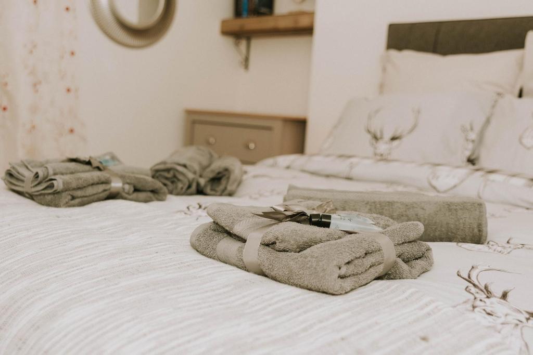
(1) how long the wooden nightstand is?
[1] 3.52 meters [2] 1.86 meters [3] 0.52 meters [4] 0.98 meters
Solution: 3
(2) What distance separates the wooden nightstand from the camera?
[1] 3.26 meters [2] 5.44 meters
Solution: 1
